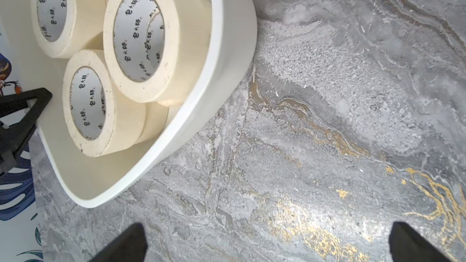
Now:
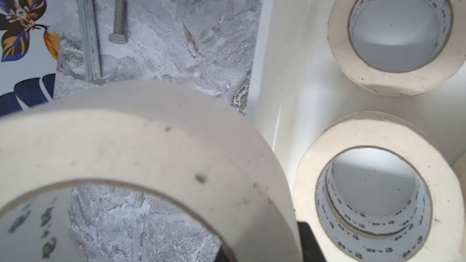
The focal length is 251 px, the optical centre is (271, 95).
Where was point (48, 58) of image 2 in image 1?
hidden
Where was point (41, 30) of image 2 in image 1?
[11, 86]
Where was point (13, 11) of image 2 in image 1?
out of view
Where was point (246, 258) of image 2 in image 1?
moved
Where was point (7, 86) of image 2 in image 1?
out of view
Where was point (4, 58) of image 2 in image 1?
out of view
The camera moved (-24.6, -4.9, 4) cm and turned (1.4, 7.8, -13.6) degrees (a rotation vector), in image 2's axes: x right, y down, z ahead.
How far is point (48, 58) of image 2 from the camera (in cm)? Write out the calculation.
Match in image 1: hidden, so can't triangulate
Depth ~ 48.5 cm
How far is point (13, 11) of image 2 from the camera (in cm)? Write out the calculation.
Match in image 1: out of view, so can't triangulate
Depth ~ 44.4 cm
